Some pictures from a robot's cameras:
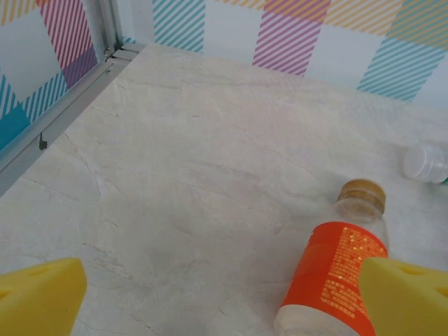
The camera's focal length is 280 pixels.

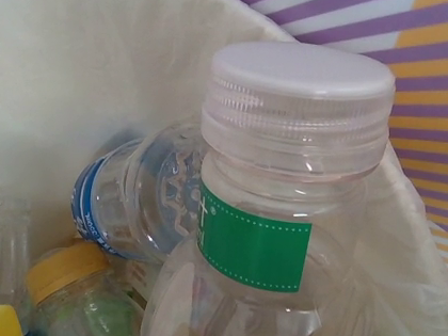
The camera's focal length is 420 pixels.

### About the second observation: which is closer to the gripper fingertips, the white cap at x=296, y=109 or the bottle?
the bottle

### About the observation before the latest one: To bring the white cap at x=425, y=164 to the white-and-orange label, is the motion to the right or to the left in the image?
left

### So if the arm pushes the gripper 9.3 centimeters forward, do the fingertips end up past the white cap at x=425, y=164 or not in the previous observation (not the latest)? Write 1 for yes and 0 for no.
0

